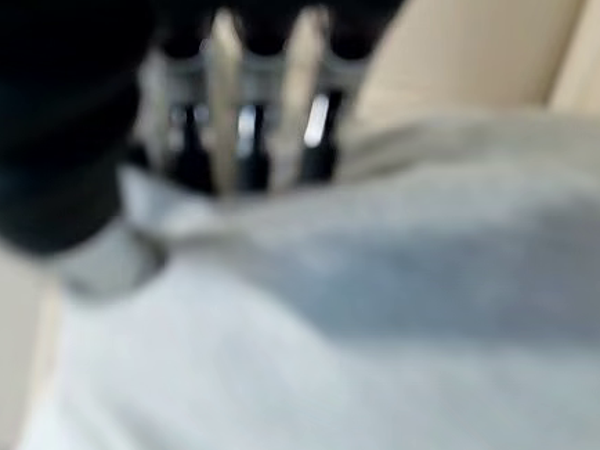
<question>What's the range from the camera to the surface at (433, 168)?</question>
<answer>Roughly 13.6 centimetres</answer>
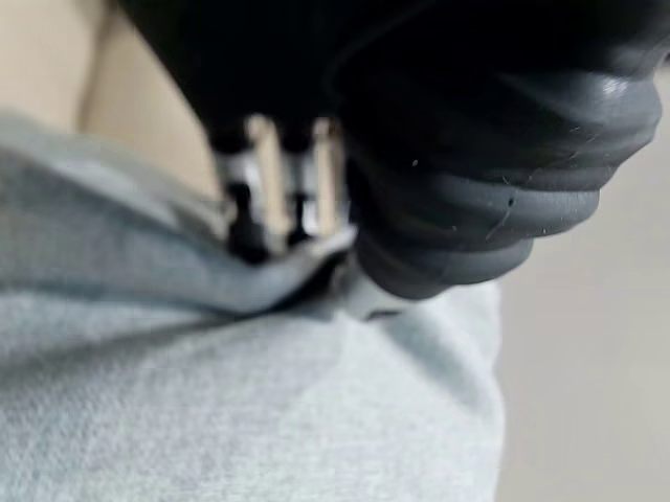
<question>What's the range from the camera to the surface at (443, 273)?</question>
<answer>Roughly 7.3 centimetres</answer>
